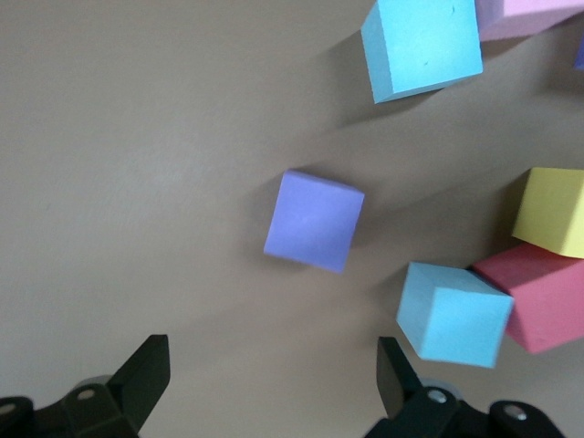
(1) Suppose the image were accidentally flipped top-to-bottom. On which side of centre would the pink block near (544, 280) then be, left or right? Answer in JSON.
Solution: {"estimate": "right"}
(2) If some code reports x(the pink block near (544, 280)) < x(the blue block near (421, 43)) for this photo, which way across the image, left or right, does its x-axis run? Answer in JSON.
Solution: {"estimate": "left"}
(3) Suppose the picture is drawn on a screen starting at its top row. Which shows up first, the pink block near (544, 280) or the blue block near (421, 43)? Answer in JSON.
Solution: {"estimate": "the blue block"}
